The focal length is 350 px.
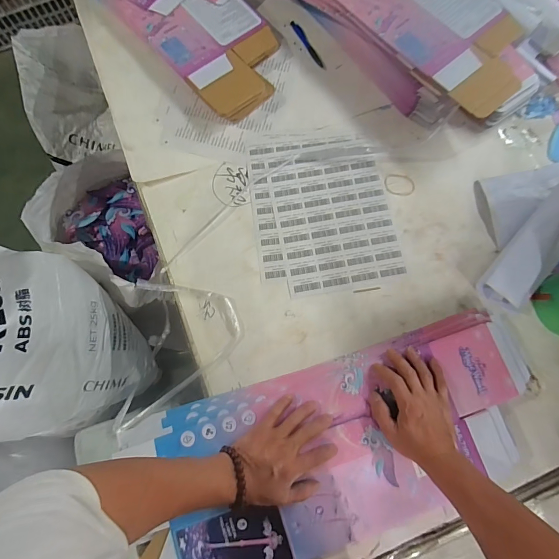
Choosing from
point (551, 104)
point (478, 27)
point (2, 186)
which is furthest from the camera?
point (2, 186)

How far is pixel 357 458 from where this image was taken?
46.8cm

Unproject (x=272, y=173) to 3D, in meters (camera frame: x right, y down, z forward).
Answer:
(-0.012, -0.193, 0.641)

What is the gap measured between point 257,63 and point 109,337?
2.046 feet

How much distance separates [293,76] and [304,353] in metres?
0.545

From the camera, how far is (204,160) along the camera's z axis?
64.6 cm

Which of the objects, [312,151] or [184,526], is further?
[312,151]

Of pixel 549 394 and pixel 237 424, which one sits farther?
pixel 549 394

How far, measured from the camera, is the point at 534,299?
23.31 inches

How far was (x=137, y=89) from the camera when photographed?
681mm

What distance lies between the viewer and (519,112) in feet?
2.249

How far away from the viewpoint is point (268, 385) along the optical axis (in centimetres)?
52.9

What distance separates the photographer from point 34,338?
55.6 cm

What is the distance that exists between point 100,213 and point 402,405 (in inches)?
31.74

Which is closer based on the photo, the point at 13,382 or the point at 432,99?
the point at 13,382

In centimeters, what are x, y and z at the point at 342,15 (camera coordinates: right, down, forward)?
(11.5, -48.0, 64.1)

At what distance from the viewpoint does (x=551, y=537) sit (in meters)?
0.314

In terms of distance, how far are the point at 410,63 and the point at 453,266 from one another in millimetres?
352

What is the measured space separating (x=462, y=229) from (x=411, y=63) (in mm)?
296

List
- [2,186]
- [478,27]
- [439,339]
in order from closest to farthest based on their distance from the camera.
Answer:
[439,339] < [478,27] < [2,186]

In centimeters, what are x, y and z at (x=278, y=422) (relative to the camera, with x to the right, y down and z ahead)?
(-0.2, 18.9, 46.2)

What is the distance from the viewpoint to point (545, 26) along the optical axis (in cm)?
67.5

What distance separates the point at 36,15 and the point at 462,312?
6.986 ft
